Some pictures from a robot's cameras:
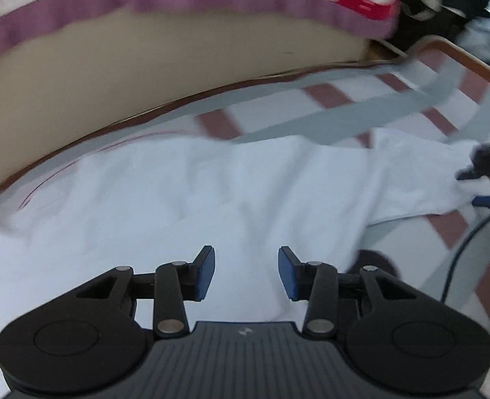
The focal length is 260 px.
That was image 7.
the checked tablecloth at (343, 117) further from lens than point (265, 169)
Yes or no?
Yes.
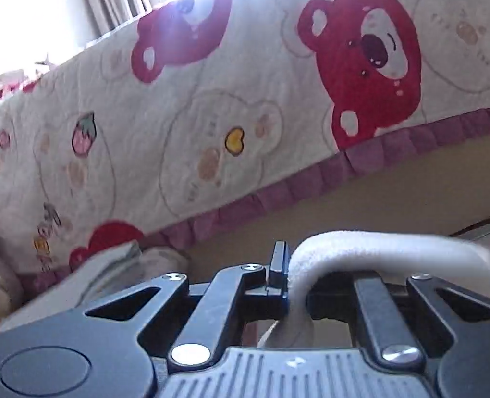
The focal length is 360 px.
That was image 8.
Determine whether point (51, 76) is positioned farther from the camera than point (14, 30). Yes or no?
No.
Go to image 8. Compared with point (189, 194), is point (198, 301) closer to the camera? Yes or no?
Yes.
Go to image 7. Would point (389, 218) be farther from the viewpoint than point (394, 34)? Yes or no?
No.
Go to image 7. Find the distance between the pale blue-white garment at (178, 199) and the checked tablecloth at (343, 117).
Straight line: 262 millimetres.
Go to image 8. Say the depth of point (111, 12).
It's roughly 2212 millimetres from the lens.
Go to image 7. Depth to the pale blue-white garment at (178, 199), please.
It's about 254 millimetres away.
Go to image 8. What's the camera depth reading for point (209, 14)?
Somewhere near 538 millimetres.
